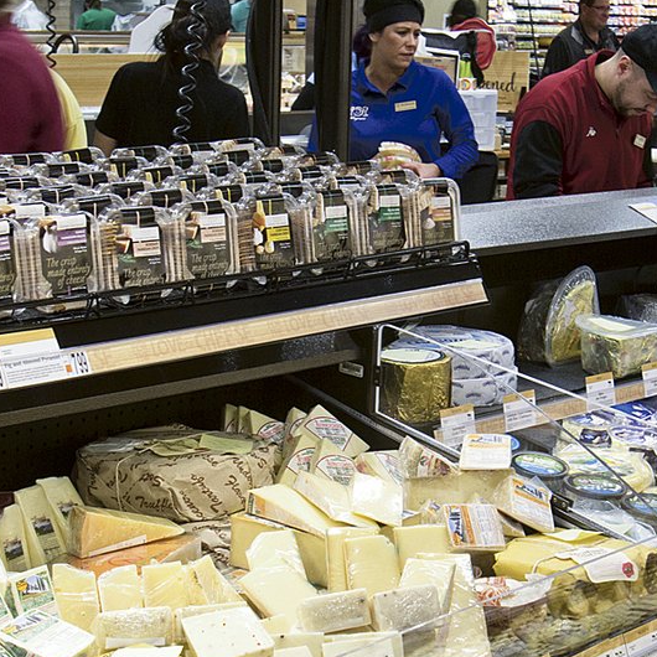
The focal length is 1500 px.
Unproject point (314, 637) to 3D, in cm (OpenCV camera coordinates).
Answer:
(-2, 40, 194)

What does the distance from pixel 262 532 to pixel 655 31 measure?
223cm

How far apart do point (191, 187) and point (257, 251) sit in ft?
0.60

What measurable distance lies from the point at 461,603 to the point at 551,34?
13.9 m

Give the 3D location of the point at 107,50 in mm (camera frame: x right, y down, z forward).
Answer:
(-1343, -1697, 9228)

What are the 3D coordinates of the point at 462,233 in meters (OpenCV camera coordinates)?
(0.29, -0.20, 3.17)

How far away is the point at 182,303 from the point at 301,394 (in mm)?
649

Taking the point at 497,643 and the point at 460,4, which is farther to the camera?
the point at 460,4

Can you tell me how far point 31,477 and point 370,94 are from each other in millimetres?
2919

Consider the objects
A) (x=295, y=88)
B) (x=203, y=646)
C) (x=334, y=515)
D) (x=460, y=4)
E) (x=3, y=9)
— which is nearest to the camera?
(x=203, y=646)

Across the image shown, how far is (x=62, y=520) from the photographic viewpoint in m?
2.28

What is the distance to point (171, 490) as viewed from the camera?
2.32 metres

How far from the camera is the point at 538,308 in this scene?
3.31 m

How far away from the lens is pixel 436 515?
230 cm

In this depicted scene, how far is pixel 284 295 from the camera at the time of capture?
2.21 metres

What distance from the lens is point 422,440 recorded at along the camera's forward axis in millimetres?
2558

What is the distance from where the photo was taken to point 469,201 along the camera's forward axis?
21.7 ft

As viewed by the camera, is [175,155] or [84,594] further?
[175,155]

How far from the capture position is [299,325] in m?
2.21

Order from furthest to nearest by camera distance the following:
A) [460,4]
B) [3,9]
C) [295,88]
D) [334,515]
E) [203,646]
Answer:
[460,4] → [295,88] → [3,9] → [334,515] → [203,646]

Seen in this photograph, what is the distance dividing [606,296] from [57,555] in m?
1.77

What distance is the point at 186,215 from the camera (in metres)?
2.10

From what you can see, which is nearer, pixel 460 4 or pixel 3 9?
pixel 3 9
